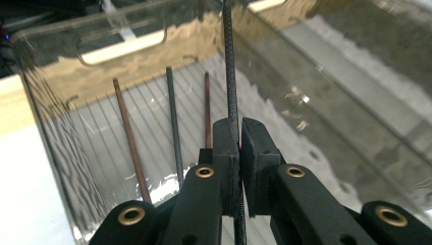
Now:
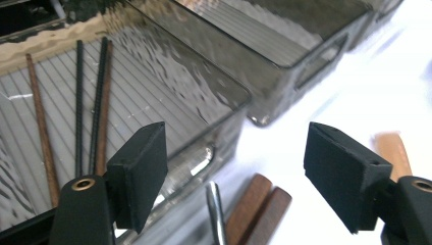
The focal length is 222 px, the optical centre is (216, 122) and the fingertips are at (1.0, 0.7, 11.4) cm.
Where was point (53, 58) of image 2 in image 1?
[141, 85]
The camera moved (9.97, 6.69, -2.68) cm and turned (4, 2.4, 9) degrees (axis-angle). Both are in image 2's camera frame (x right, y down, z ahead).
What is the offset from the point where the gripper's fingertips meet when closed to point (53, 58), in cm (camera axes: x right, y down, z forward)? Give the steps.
Match in image 1: (141, 85)
Lens distortion: small
Without the rotation = (141, 85) rotated by (-4, -2.4, -9) degrees = (127, 113)
Shift in x = 127 - 53 = 74 px
Pixels from centre = 127 - 216 = -89 px
Depth = (focal length × move right - pixels from centre × move ahead) / shift = (222 × 9.97 - (-89) × (-2.68)) / 74 = (2213.34 - 238.52) / 74 = 1974.82 / 74 = 26.7 cm
Right of the camera ≈ -19.8 cm
Down from the camera ≈ -7.7 cm
From the fingertips = (right, down, depth) - fingertips = (-19.8, -7.7, 26.7) - (1.0, 0.7, 11.4) = (-20.8, -8.4, 15.3) cm
Between the fingers? no
